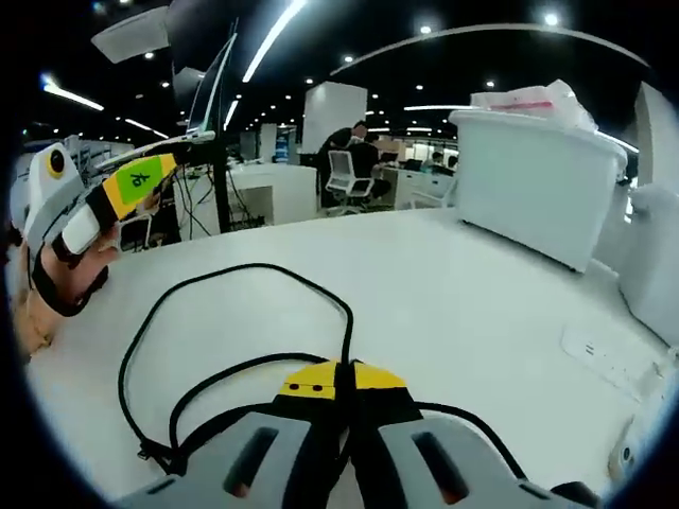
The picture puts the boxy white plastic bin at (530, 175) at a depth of 32.2 cm.
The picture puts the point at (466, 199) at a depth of 48.9 cm.
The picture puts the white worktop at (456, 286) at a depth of 24.4 cm.
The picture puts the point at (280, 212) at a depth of 185.1 cm.
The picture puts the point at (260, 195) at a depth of 172.2 cm.
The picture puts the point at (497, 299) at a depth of 21.9 cm.
